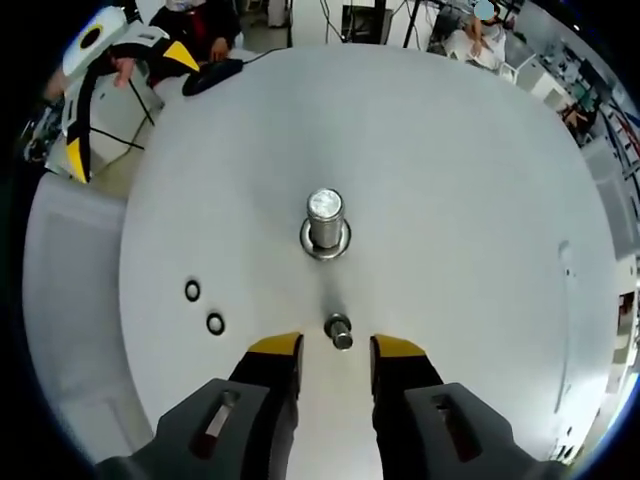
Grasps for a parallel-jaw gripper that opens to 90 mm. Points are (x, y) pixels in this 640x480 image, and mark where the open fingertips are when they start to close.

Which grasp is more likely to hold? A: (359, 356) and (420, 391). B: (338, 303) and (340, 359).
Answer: B

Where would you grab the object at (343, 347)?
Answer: [[314, 330], [364, 329]]

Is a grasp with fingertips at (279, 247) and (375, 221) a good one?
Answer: Yes

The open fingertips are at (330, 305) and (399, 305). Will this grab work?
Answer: No

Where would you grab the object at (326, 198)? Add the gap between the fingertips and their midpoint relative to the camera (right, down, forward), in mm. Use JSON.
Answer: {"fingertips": [[293, 225], [359, 228]], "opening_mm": 40, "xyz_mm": [-1, -11, 130]}

